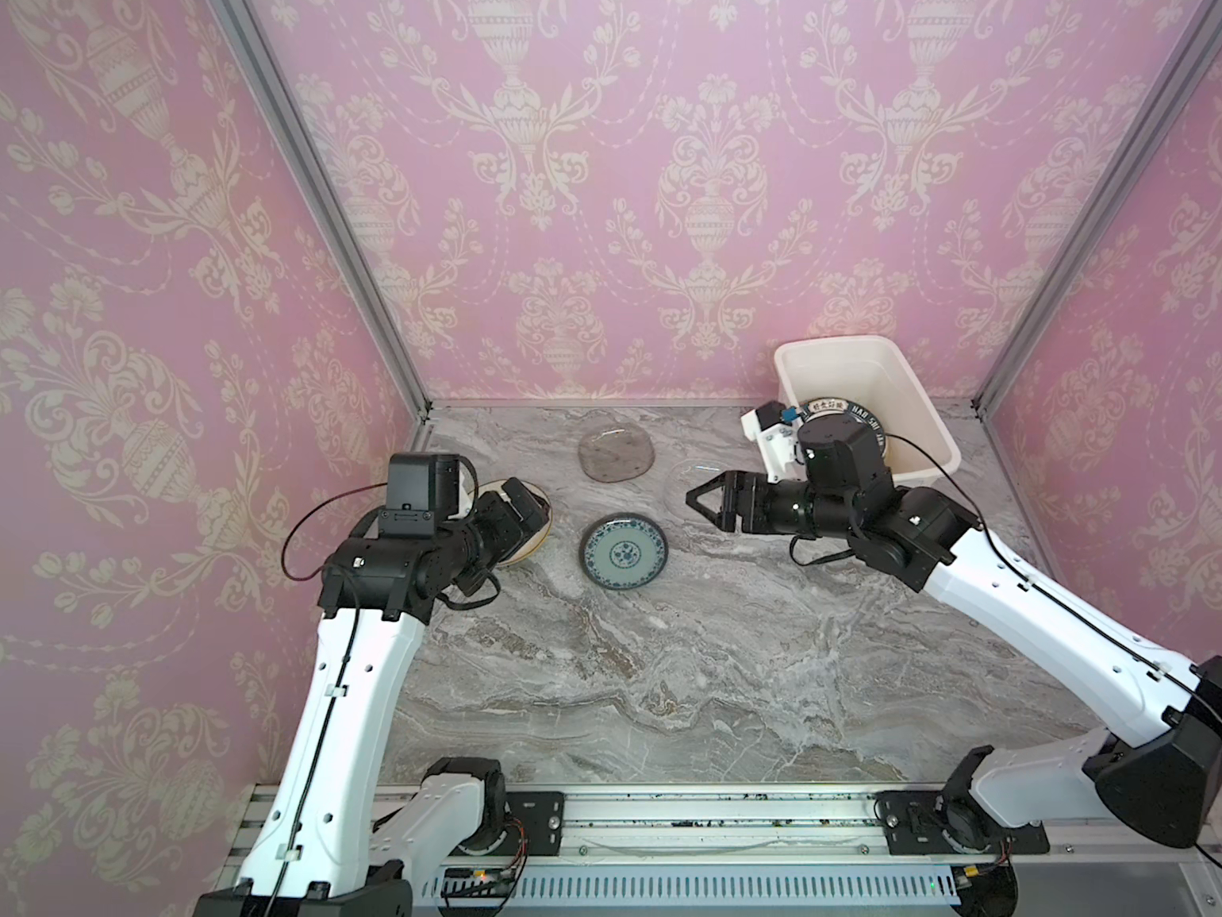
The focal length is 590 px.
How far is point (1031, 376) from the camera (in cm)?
113.7
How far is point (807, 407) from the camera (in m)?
1.155
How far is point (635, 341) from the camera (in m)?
1.155
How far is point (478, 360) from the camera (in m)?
1.195
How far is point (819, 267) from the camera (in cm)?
102.8
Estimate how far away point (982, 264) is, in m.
1.024
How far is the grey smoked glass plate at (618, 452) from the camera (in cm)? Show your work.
Edge pixels: (578, 452), (657, 452)
Physical size: about 15.4 cm
Apparent size = 657 - 578 = 79 px
Distance = focal length * physical size / apparent size = 590 * 15.4 / 79 = 115.0 cm
